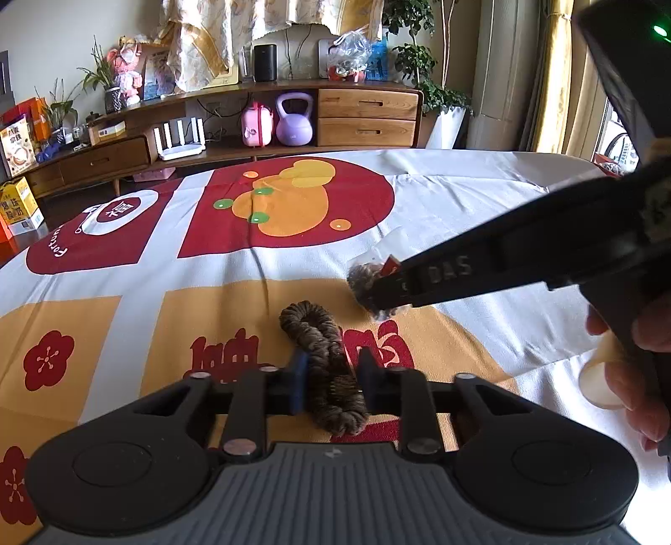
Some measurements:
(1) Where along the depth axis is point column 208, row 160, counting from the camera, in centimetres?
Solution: Approx. 132.0 cm
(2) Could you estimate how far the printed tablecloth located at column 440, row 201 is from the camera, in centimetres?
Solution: Approx. 31.0 cm
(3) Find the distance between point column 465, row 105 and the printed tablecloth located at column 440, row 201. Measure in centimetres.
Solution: Approx. 142.9 cm
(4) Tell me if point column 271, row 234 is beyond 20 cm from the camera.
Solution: Yep
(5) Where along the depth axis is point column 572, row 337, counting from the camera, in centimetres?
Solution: Approx. 17.2 cm
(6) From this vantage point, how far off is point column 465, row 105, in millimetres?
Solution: Approx. 1338 mm
